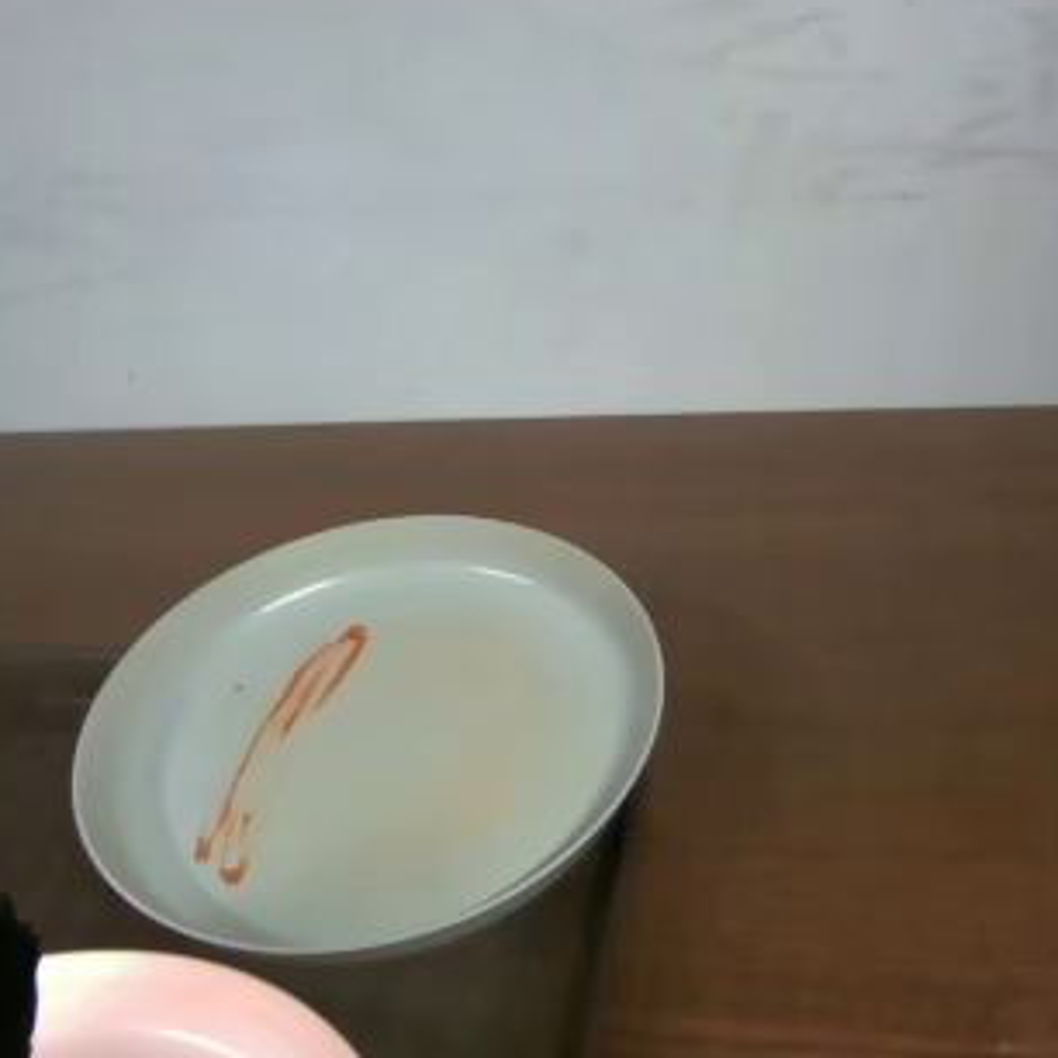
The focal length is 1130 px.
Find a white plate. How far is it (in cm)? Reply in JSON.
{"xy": [368, 738], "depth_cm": 38.4}
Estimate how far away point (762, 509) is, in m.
0.512
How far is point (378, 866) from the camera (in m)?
0.338
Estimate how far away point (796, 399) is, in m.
0.607
